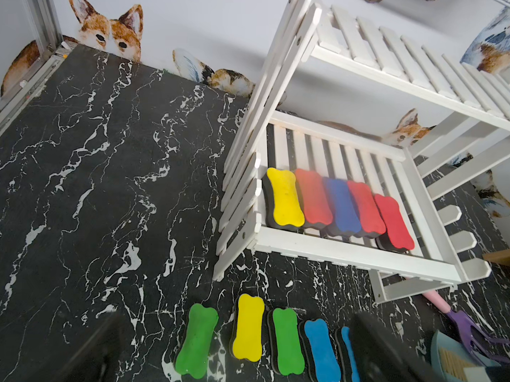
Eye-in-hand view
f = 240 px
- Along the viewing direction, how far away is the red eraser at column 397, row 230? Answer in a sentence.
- The depth is 294mm.
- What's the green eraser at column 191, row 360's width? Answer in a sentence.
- It measures about 32mm.
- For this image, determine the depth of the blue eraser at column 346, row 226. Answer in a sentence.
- Its depth is about 274mm.
